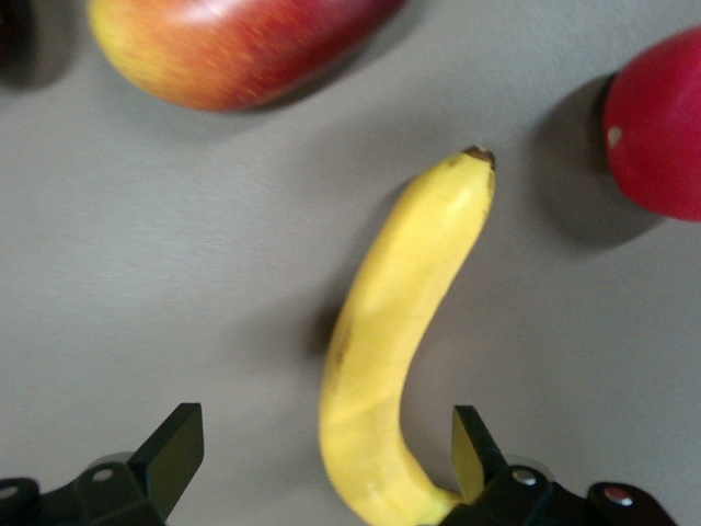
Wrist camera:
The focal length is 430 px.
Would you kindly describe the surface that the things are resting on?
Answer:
They are resting on a plain, smooth grey surface.
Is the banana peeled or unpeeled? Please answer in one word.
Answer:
Unpeeled
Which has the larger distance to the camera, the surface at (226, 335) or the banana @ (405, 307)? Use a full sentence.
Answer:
Between the surface at (226, 335) and the banana @ (405, 307), the more distant from the lens is the surface at (226, 335).
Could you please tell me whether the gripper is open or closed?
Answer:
It is open.
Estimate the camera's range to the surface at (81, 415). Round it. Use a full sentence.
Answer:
Relative to the camera, the surface at (81, 415) sits at a depth of 22cm.
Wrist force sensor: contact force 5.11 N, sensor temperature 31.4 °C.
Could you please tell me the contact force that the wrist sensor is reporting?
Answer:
The wrist sensor is reporting a contact force of 5.11 N.
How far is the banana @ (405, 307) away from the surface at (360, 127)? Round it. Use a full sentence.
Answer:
The 3D distance between the banana @ (405, 307) and the surface at (360, 127) comes to 9cm.
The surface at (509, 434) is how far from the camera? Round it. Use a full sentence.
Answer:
Looking through the camera, the surface at (509, 434) is about 23cm away.
